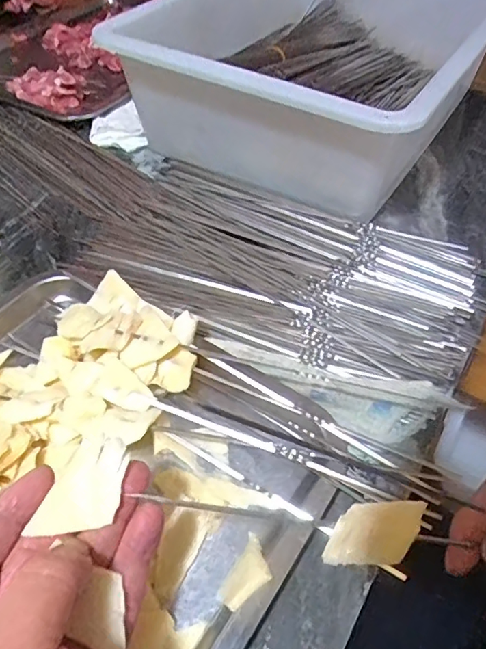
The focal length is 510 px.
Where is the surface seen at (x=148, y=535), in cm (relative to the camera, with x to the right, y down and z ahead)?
(-4.5, 10.0, 25.0)

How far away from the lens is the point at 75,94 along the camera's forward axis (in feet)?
2.02

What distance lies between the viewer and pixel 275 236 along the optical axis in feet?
1.54

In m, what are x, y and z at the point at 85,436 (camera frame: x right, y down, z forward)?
(-0.101, 0.072, 0.334)

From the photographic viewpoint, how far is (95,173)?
1.723ft

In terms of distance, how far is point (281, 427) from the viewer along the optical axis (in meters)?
0.34

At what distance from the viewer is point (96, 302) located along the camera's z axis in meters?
0.39

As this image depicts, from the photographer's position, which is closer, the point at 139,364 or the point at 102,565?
the point at 102,565

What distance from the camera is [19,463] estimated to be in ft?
1.03

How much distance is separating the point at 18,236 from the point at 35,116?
7.53 inches

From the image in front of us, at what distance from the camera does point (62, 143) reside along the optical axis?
0.56 m

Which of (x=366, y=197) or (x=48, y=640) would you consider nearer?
(x=48, y=640)

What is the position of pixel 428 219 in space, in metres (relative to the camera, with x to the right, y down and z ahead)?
(0.187, -0.106, 0.507)

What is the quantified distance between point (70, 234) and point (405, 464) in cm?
35.1

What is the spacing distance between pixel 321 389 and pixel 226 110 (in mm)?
274

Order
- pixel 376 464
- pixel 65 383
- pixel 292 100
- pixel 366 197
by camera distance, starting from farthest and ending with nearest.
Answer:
pixel 366 197 → pixel 292 100 → pixel 65 383 → pixel 376 464

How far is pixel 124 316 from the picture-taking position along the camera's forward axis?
37.4 cm

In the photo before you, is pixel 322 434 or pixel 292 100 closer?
pixel 322 434

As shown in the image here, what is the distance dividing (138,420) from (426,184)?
0.40m

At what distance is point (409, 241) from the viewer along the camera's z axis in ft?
1.51

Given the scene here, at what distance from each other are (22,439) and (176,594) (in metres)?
0.13

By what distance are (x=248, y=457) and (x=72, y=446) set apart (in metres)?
0.11

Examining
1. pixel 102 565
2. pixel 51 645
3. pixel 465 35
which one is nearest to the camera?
pixel 51 645
